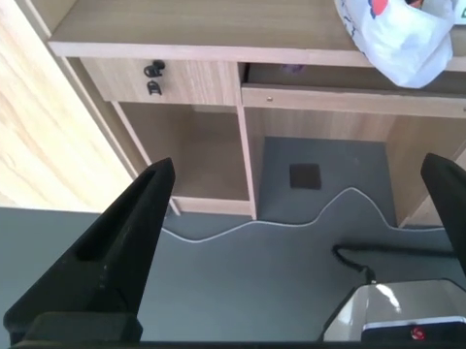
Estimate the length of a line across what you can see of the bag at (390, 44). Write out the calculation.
Real size ≈ 14.4 cm
Edges: (355, 44), (451, 44)
Apparent size = 451 - 355 = 96 px
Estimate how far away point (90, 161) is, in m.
0.83
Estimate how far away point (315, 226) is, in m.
1.10
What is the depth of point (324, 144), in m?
1.28
